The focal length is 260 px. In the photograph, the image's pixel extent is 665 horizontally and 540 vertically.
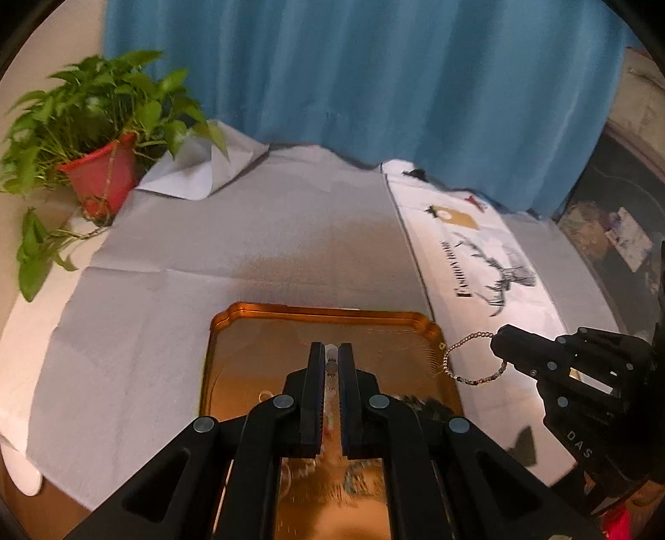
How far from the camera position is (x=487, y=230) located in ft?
1.610

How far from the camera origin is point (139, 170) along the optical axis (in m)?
0.330

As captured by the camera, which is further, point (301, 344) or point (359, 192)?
point (359, 192)

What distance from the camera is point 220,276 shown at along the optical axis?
294mm

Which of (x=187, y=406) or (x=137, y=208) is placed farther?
(x=137, y=208)

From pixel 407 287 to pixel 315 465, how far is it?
241 mm

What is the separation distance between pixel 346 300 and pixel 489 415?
22.1 cm

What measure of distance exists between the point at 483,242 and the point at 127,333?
23.30 inches

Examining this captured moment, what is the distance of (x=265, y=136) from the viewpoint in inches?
18.62

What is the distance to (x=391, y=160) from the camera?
570 millimetres

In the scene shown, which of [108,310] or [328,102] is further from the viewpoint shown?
[328,102]

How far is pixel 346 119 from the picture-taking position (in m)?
0.485

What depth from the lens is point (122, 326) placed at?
0.721 feet

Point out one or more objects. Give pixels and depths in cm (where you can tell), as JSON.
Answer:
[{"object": "red pot", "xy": [104, 173]}, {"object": "tray", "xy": [326, 311], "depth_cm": 27.3}, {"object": "curtain", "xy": [376, 80], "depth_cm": 40.2}, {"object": "plant", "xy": [93, 106]}, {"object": "plain grey cloth", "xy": [233, 258], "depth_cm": 31.8}]

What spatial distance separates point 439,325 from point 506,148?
47.6 centimetres

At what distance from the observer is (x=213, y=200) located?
395 millimetres

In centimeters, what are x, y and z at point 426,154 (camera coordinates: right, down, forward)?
(22.0, -27.2, 54.1)

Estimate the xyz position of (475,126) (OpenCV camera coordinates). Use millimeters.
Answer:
(297, -305, 424)
